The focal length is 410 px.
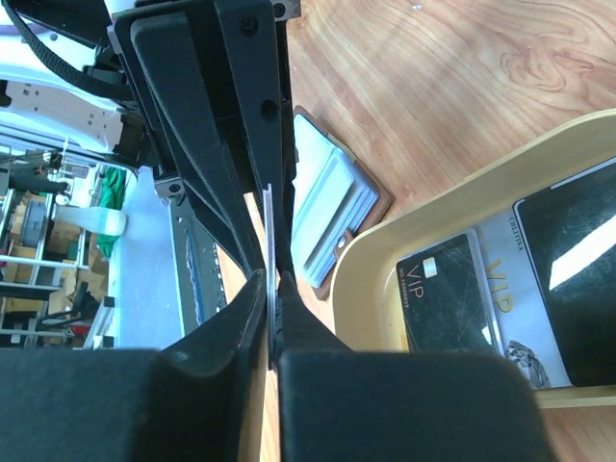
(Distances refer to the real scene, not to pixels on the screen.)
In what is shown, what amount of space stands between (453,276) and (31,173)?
1607 mm

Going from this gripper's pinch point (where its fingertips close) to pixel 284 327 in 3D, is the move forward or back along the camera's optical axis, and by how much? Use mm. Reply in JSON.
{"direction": "back", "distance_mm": 55}

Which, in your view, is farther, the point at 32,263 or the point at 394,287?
the point at 32,263

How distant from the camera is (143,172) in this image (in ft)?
3.162

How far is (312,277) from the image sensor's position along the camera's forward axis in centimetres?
33.4

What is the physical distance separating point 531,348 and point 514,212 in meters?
0.066

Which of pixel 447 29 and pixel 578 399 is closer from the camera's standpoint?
pixel 578 399

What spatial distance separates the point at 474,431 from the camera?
0.100 ft

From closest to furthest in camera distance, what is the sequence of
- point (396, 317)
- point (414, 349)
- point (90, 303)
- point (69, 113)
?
point (414, 349) → point (396, 317) → point (69, 113) → point (90, 303)

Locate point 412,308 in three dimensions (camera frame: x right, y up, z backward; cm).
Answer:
(6.2, -4.6, -25.0)

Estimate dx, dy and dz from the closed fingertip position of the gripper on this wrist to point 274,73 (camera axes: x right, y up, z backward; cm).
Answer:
(0.0, 7.7, -0.4)

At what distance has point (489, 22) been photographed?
0.256 metres

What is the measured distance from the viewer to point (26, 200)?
13.241 ft

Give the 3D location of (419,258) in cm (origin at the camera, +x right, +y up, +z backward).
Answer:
(6.7, -1.6, -25.3)

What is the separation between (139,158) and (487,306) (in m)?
0.613

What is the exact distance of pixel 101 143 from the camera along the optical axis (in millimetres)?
587

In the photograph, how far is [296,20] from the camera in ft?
1.538

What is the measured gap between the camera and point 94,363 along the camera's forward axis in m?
0.033

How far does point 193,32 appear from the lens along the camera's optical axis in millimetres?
143

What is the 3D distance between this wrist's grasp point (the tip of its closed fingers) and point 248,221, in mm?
31

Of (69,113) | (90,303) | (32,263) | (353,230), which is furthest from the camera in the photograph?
(32,263)

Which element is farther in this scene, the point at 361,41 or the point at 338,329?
the point at 361,41

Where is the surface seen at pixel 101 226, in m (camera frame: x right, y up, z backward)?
(-0.516, 0.011, -1.008)

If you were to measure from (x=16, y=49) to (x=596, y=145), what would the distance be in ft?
1.274

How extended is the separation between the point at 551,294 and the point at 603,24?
0.132m

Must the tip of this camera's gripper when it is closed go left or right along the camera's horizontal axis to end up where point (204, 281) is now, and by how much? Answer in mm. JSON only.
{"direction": "left", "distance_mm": 126}

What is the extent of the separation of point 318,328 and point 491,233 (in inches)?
6.27
